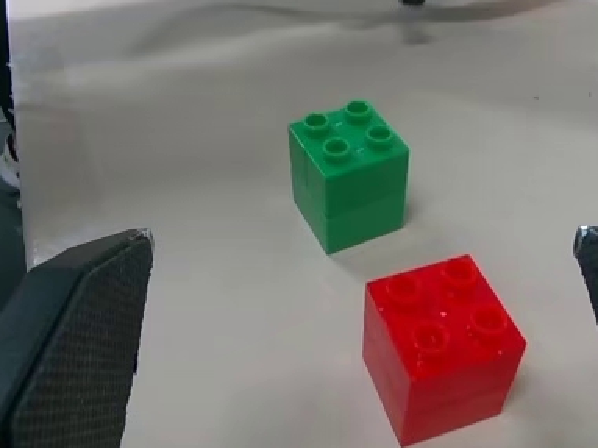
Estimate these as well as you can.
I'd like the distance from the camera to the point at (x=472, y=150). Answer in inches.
9.8 in

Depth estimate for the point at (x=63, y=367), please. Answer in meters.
0.067 m

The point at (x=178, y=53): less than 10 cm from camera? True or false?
false

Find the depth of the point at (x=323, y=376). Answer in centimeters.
18.4 cm

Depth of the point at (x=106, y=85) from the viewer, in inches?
11.6 in

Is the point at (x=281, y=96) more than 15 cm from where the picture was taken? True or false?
true

